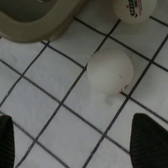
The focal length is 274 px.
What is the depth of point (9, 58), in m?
0.295
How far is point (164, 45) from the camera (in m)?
0.273
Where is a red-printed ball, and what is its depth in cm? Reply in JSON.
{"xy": [135, 1], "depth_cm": 25.2}
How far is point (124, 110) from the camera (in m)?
0.259
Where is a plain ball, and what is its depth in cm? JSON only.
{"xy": [110, 71], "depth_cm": 24.1}
